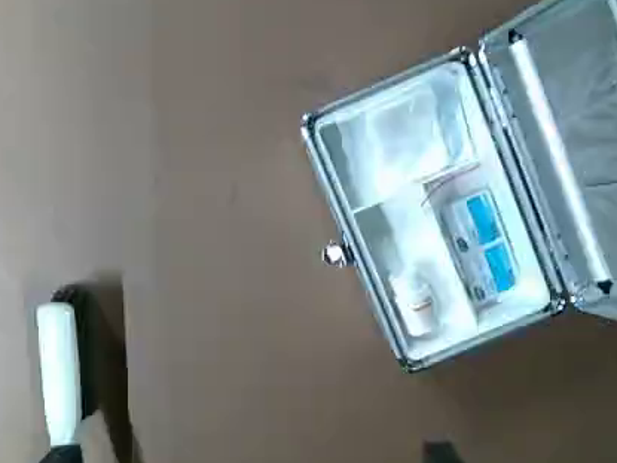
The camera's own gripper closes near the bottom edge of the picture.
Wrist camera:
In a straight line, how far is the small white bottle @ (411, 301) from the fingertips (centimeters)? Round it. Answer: roughly 39 centimeters
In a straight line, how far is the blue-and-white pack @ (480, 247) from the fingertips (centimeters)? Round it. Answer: roughly 42 centimeters
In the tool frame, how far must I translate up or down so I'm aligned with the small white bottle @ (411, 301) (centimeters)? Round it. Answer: 4 centimeters down
